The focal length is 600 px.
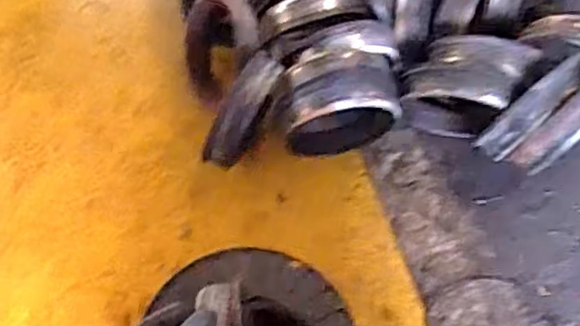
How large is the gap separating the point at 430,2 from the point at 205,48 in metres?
0.324

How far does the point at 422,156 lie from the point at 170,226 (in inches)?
14.82

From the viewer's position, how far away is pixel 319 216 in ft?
2.755

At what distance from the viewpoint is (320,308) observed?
2.189 feet

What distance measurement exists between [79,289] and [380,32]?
53.9cm

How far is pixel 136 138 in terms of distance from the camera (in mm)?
902

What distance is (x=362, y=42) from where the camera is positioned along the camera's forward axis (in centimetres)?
85.0

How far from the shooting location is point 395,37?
2.841 feet

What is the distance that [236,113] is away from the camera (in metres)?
0.765

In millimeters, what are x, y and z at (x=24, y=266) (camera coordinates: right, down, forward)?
(-365, 142, 794)

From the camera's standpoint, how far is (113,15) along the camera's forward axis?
1.031 m

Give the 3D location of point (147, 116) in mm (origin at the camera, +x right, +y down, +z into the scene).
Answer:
(-221, -69, 924)

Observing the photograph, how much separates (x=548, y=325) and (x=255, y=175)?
1.412 ft

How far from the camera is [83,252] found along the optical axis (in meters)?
0.812

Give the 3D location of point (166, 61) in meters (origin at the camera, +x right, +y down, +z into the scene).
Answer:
(-0.200, -0.159, 0.969)

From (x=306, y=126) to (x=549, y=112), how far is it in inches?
11.73

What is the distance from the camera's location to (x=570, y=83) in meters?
0.779
